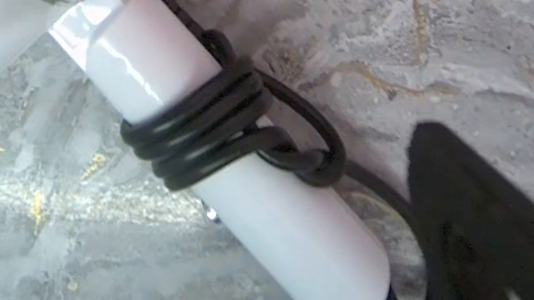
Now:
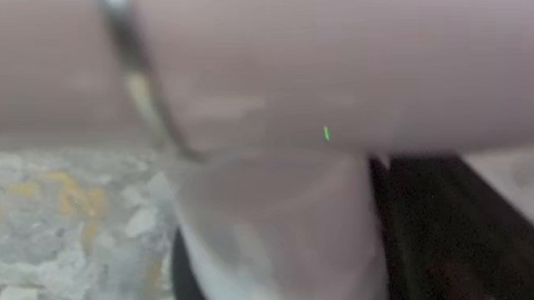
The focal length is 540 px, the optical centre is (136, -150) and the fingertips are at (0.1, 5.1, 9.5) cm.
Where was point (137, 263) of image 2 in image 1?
[23, 198]
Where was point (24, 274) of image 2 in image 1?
out of view
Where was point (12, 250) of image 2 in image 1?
out of view
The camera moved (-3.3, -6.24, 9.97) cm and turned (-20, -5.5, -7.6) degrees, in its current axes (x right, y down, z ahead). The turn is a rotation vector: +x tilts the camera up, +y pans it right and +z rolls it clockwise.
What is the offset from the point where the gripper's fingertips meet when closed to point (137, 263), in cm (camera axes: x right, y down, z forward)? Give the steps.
In image 1: (23, 198)
Lens distortion: small
Corrected for the turn = (23, 198) rotated by (20, 5.5, 7.6) degrees = (61, -42)
Shift in y = -42 − 263 = -305 px
Pixels from centre = -42 − (-150) = 108 px
Depth = (focal length × move down − pixels from centre × move ahead) / shift = (540 × (-6.24) − 108 × 9.97) / (-305) = (-3369.6 − 1076.76) / (-305) = -4446.36 / (-305) = 14.6 cm
Right of the camera ≈ 0.0 cm
Down from the camera ≈ 10.4 cm
From the fingertips = (right, down, depth) − fingertips = (0.0, 10.4, 14.6) − (0.1, 5.1, 9.5) = (-0.1, 5.3, 5.1) cm
Between the fingers? no
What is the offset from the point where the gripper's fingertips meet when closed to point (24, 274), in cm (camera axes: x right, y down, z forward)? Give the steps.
In image 1: out of view, so can't triangulate
Estimated depth ≈ 15.2 cm
Right of the camera ≈ -3.2 cm
Down from the camera ≈ 11.2 cm
From the fingertips = (right, down, depth) − fingertips = (-3.2, 11.2, 15.2) − (0.1, 5.1, 9.5) = (-3.3, 6.1, 5.7) cm
Between the fingers? no
